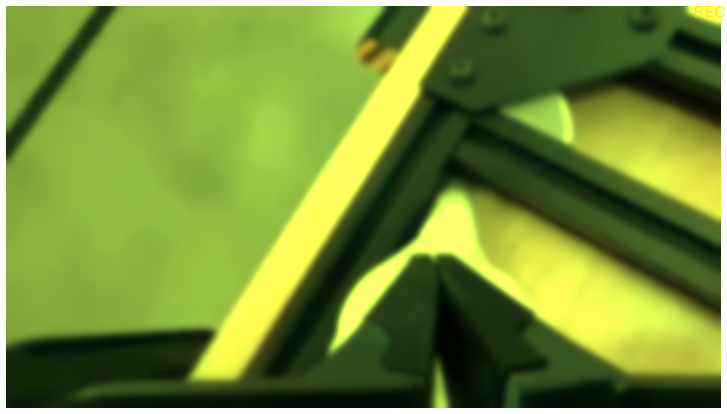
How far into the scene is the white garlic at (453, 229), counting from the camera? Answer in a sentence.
The distance from the camera to the white garlic at (453, 229) is 0.147 m.

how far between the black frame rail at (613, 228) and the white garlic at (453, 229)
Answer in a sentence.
The segment joining the black frame rail at (613, 228) and the white garlic at (453, 229) has a length of 0.046 m.

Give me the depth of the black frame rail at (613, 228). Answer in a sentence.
The image puts the black frame rail at (613, 228) at a depth of 0.137 m.

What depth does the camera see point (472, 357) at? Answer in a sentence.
The distance between the camera and point (472, 357) comes out to 0.073 m.

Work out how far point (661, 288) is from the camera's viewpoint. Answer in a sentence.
Looking through the camera, point (661, 288) is about 0.146 m away.

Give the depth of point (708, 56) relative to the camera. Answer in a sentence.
Point (708, 56) sits 0.140 m from the camera.

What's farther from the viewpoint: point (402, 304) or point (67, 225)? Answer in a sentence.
In terms of distance to the camera, between point (402, 304) and point (67, 225) the larger belongs to point (67, 225).

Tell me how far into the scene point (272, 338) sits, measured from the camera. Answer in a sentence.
Measured from the camera, point (272, 338) is 0.160 m away.

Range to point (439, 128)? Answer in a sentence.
The camera depth at point (439, 128) is 0.158 m.

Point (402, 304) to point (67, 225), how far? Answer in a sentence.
The real-world distance between point (402, 304) and point (67, 225) is approximately 1.460 m.

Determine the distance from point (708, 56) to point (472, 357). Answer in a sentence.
Taking depth into account, point (708, 56) and point (472, 357) are 0.130 m apart.

